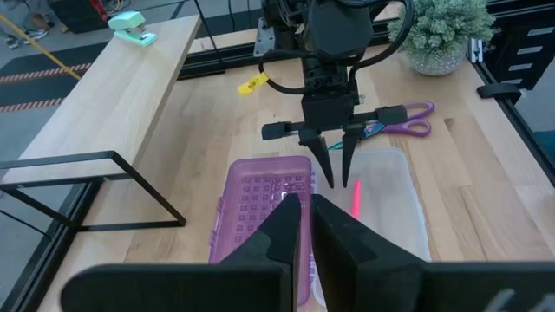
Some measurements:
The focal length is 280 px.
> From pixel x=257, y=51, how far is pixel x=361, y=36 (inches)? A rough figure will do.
That's roughly 18 inches.
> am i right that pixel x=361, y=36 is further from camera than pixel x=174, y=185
No.
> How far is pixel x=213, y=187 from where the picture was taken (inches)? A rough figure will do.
19 inches from the camera.
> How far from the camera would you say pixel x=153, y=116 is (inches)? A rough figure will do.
15 inches or so.
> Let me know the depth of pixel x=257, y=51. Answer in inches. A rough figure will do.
26 inches, roughly.
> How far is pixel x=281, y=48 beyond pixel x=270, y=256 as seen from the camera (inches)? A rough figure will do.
About 23 inches further away.
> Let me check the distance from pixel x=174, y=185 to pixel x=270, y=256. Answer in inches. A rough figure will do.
Estimated: 18 inches.
